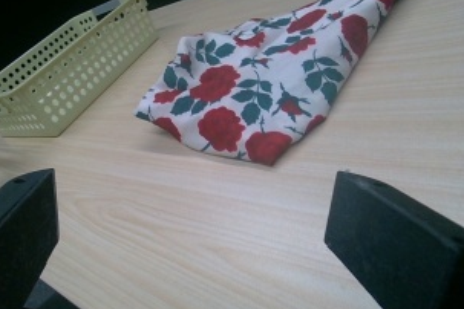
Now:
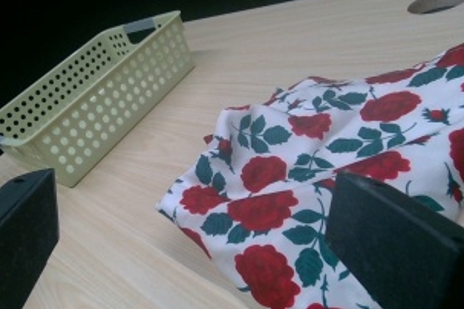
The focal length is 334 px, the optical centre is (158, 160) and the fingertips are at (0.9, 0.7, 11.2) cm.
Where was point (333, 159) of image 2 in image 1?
[267, 56]
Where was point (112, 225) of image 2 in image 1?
[97, 149]
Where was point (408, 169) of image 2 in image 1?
[314, 42]
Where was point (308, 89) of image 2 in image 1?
[249, 25]
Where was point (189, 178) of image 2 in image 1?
[159, 86]
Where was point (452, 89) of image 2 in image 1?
out of view
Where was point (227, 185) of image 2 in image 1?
[189, 86]
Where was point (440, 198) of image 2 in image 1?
[336, 57]
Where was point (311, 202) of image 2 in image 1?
[250, 74]
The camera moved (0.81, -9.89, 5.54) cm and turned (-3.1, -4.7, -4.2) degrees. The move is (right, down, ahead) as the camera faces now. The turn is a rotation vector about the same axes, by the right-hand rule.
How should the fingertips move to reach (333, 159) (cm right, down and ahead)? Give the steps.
In image 1: (267, 56)
Lens distortion: small
With the camera's turn undone = (267, 56) rotated by (3.1, 4.7, 4.2) degrees = (309, 42)
Parallax in y = 42 - 159 = -117 px
Pixels from centre = 42 - 160 = -118 px
Depth = (focal length * move down - pixels from centre * move ahead) / parallax = (334 * (-9.89) - (-118) * 5.54) / (-117) = (-3303.26 - (-653.72)) / (-117) = -2649.54 / (-117) = 22.6 cm
Right of the camera = (x - centre x) * depth / focal length = (333 - 158) * 22.6 / 334 = 11.8 cm
Down from the camera = (y - centre y) * depth / focal length = (159 - 160) * 22.6 / 334 = -0.1 cm
Offset = (right, down, depth) - fingertips = (11.8, -0.1, 22.6) - (0.9, 0.7, 11.2) = (10.9, -0.8, 11.4) cm
Between the fingers? no
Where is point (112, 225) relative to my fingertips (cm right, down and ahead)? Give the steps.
In image 1: (97, 149)
Lens distortion: small
With the camera's turn undone = (97, 149) rotated by (3.1, 4.7, 4.2) degrees = (126, 128)
Parallax in y = 128 - 225 = -97 px
Pixels from centre = 128 - 160 = -32 px
Depth = (focal length * move down - pixels from centre * move ahead) / parallax = (334 * (-9.89) - (-32) * 5.54) / (-97) = (-3303.26 - (-177.28)) / (-97) = -3125.98 / (-97) = 32.2 cm
Right of the camera = (x - centre x) * depth / focal length = (112 - 158) * 32.2 / 334 = -4.4 cm
Down from the camera = (y - centre y) * depth / focal length = (225 - 160) * 32.2 / 334 = 6.3 cm
Offset = (right, down, depth) - fingertips = (-4.4, 6.3, 32.2) - (0.9, 0.7, 11.2) = (-5.3, 5.6, 21.0) cm
Between the fingers? no
